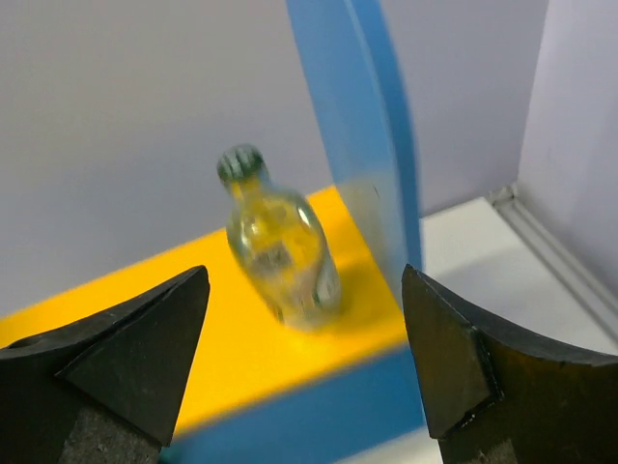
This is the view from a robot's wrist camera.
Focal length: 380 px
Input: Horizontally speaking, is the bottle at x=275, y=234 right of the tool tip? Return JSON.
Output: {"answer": false}
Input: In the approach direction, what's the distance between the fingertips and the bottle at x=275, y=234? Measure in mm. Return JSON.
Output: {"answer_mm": 70}
